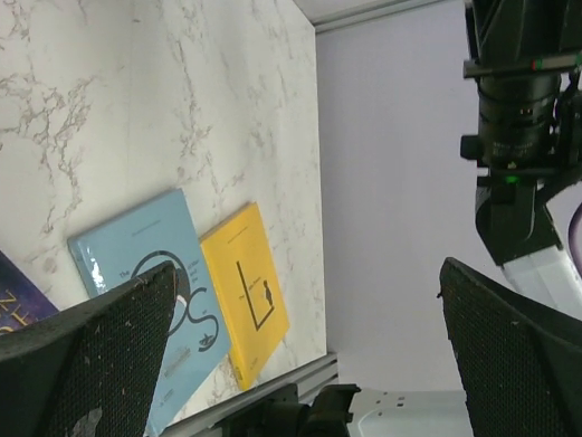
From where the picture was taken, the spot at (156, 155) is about 48.8 centimeters away.
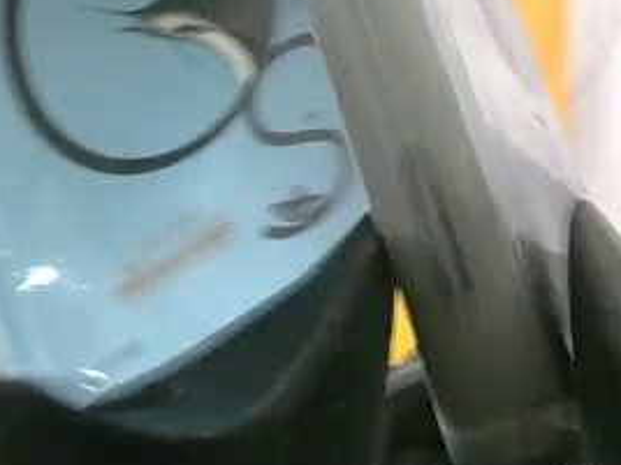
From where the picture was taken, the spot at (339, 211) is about 34.3 centimeters away.
